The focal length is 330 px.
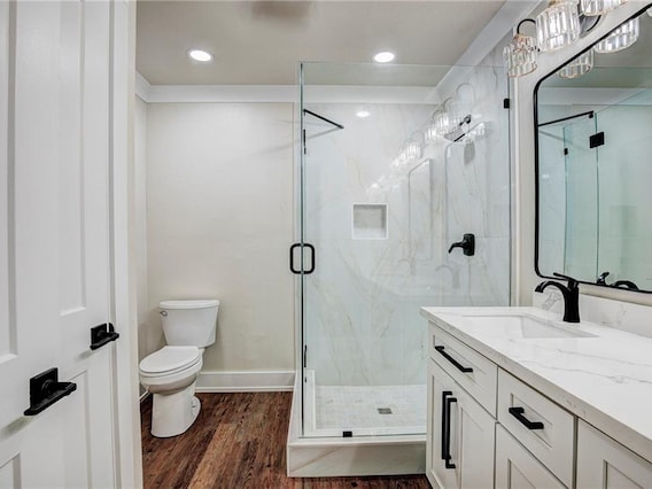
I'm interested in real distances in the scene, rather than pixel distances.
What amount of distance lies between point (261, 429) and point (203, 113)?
2446 millimetres

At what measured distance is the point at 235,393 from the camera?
8.89ft

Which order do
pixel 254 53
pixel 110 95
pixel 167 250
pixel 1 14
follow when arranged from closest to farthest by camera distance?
pixel 1 14, pixel 110 95, pixel 254 53, pixel 167 250

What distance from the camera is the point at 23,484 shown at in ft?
2.28

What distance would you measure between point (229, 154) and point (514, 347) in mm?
2468

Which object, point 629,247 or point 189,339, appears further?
point 189,339

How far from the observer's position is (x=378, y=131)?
7.87 feet

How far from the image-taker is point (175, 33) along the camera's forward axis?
2.00m

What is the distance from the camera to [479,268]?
2.14m

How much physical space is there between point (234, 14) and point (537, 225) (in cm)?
196

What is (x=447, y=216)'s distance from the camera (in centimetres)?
236

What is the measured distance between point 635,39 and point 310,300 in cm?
207

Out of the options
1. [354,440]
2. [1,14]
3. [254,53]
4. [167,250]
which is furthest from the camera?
[167,250]

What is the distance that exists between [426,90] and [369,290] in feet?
5.00

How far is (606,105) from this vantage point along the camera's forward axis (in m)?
1.21

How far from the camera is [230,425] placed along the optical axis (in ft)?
7.25

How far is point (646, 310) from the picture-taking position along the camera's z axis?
3.47 ft

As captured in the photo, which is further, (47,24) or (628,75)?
(628,75)

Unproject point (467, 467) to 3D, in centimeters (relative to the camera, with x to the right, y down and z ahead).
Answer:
(50, 79, 117)

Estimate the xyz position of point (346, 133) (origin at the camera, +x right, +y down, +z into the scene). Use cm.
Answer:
(15, -81, 241)

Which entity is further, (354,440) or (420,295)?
(420,295)

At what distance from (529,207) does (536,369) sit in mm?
1161

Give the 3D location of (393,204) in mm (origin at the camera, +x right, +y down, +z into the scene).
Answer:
(489, -288, 2400)
